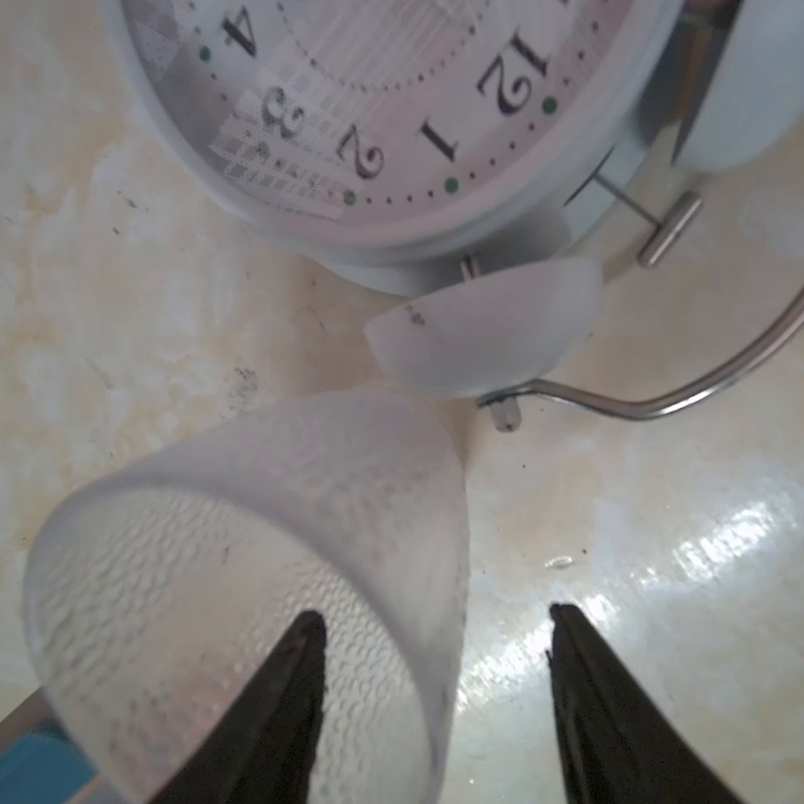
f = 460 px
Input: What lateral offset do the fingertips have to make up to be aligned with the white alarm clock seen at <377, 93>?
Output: 11 mm to the left.
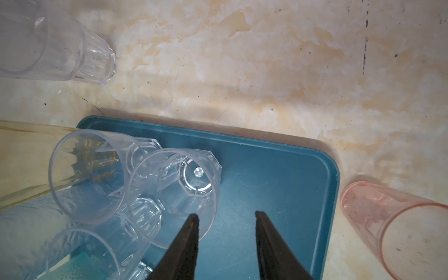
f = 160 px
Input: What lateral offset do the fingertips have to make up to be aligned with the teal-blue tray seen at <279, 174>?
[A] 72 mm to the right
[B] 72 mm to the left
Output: A
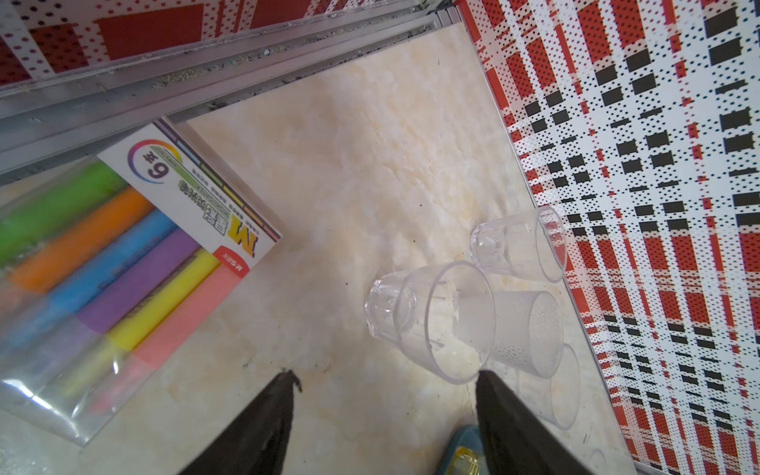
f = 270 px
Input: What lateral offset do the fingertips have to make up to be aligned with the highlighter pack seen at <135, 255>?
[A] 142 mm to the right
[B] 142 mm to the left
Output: B
